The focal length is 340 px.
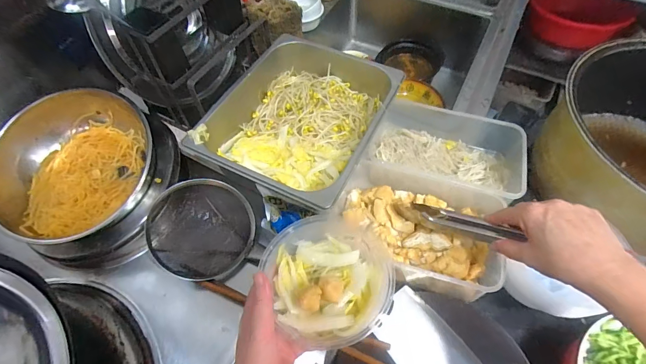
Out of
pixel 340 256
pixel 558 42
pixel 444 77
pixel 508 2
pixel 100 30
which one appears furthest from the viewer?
pixel 558 42

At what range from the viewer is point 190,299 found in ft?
1.90

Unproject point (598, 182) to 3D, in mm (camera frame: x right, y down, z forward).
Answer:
(385, 0, 472)

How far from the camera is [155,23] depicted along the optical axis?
58.4cm

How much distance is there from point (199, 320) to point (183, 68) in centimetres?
45.5

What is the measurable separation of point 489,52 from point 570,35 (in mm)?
757

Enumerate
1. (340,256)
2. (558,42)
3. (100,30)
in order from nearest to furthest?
1. (340,256)
2. (100,30)
3. (558,42)

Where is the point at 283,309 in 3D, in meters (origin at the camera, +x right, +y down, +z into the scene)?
(-0.042, 0.137, 0.365)

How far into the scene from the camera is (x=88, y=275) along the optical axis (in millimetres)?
597

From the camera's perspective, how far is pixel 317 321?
1.201 feet

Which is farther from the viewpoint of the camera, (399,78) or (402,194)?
(399,78)

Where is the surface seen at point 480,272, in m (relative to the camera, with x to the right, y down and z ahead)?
(0.227, 0.130, 0.488)

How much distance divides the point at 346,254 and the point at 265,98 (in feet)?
1.27

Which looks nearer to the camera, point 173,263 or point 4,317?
point 4,317

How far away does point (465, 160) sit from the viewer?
23.69 inches

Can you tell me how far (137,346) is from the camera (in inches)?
20.23

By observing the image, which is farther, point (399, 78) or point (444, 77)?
point (444, 77)

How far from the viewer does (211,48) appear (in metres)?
0.67

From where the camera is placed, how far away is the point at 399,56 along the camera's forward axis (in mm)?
994

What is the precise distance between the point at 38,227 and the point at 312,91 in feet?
1.74

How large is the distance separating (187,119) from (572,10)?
140.2 centimetres

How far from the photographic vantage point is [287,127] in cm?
61.7

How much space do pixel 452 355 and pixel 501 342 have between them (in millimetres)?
69
